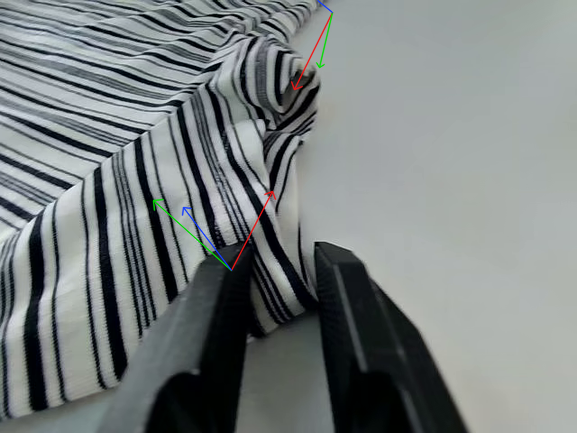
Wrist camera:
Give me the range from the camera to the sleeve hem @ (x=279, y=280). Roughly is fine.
I'd say 94 millimeters.
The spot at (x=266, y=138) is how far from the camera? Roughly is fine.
It's roughly 122 millimeters from the lens.
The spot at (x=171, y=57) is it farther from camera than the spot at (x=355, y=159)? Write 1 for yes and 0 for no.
1
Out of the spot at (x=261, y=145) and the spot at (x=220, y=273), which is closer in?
the spot at (x=220, y=273)
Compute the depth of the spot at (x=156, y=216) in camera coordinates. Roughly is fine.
102 millimeters or so.
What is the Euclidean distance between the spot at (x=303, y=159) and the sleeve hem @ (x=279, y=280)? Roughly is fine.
Just about 55 millimeters.
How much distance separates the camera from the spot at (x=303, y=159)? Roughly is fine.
It's roughly 119 millimeters from the lens.
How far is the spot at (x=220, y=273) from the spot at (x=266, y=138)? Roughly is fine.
Around 73 millimeters.
